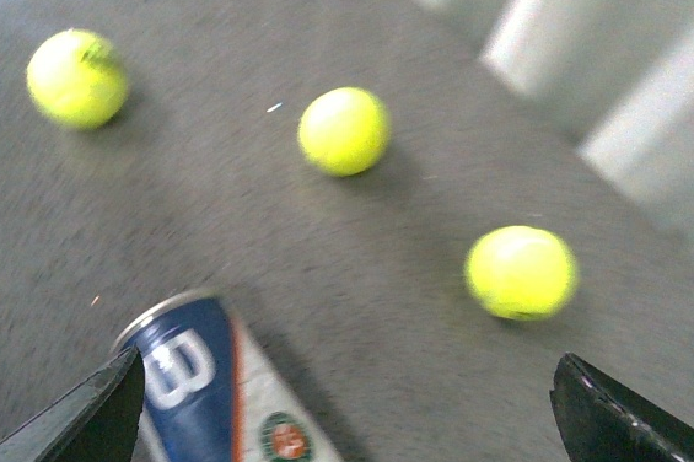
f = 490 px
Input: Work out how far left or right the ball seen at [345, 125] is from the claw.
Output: 1.0 inches right
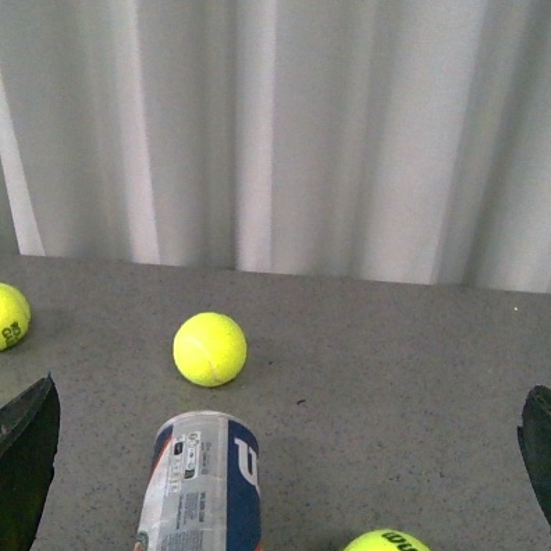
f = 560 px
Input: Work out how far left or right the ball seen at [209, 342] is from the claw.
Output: 1.3 inches left
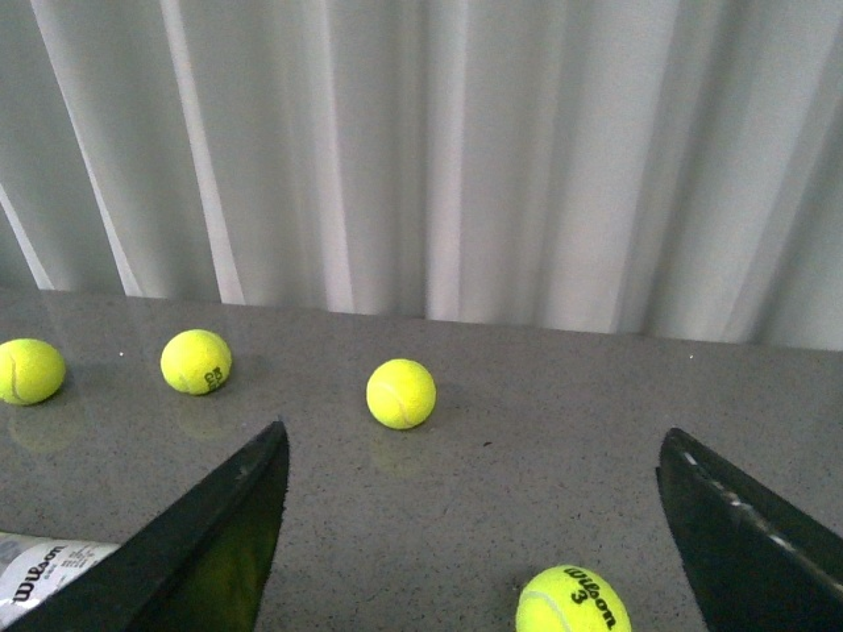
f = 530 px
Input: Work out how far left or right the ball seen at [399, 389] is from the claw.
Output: 1.2 inches left
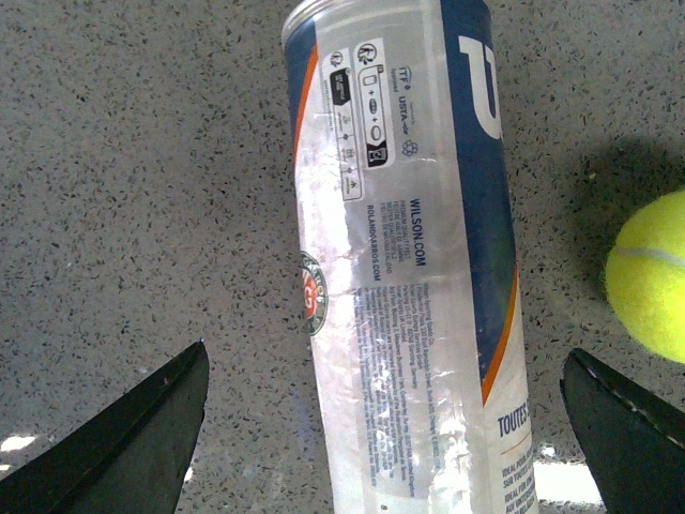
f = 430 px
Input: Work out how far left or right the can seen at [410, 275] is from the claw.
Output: 0.5 inches right
